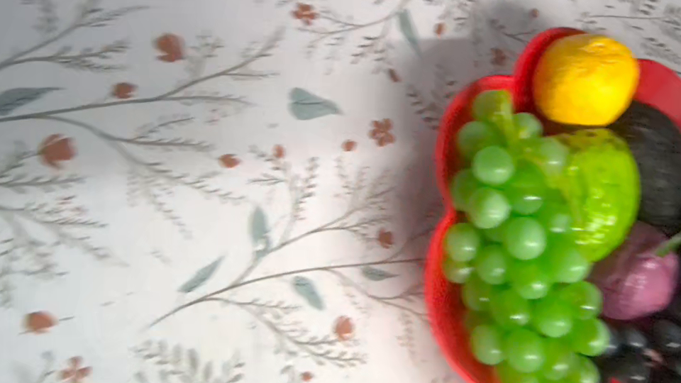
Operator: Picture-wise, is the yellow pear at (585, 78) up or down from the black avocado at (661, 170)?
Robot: Up
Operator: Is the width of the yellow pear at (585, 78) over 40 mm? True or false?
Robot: True
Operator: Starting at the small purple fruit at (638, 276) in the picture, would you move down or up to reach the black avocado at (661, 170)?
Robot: Up
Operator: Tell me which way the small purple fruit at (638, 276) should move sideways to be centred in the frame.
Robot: Left
